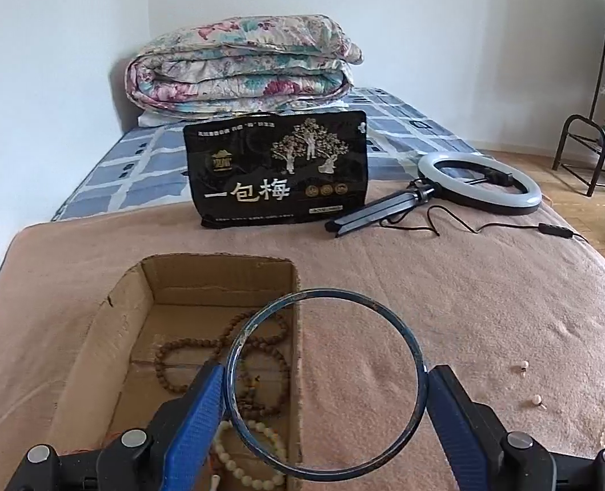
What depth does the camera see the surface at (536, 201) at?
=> 53 centimetres.
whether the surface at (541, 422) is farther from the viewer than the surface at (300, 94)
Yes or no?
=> No.
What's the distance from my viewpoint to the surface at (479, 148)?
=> 177 centimetres.
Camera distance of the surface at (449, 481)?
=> 20 centimetres.
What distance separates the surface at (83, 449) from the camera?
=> 20 centimetres.
